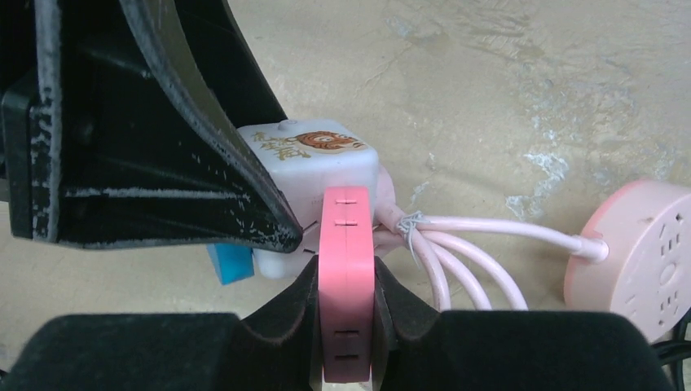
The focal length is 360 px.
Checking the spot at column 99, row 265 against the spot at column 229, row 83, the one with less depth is the spot at column 229, row 83.
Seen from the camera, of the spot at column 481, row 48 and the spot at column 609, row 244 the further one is the spot at column 481, row 48.
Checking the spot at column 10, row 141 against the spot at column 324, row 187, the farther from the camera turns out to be the spot at column 324, row 187.
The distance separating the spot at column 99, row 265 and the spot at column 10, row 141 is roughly 9.6 inches.
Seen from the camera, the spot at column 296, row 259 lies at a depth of 6.0 inches.
